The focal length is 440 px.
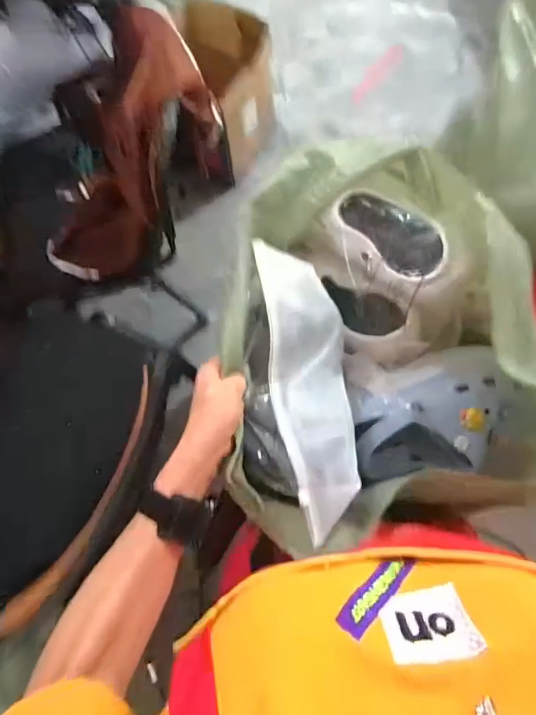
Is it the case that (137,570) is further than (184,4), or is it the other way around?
(184,4)

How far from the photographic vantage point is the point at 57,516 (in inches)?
50.29

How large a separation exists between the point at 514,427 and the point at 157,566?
1.358 ft

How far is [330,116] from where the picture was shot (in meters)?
1.77

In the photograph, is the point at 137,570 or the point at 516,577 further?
the point at 137,570

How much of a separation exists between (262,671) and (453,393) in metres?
0.37

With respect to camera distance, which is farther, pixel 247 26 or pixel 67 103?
pixel 247 26

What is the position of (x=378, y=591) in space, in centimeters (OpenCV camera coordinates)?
(5.8, 12.0, 24.2)

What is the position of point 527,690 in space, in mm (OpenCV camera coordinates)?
(106, 134, 192)

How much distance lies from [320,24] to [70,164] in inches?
67.69

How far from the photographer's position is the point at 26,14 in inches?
40.13

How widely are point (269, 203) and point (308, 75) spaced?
2113 mm

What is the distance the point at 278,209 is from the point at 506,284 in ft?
0.81

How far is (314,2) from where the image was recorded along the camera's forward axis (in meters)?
2.05

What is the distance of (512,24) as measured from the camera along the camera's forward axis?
2.667 feet

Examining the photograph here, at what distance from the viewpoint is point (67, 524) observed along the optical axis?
127.9cm

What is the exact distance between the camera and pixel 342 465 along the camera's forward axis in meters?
0.41

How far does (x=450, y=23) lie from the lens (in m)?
1.83

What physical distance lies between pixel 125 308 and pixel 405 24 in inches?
73.50

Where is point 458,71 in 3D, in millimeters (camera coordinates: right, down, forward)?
(928, -1396, 1952)

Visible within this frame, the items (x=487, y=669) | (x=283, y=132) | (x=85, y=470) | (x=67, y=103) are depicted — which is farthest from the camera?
(x=283, y=132)

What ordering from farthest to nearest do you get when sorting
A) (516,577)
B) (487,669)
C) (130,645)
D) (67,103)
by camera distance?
(67,103), (130,645), (516,577), (487,669)

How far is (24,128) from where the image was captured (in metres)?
1.15
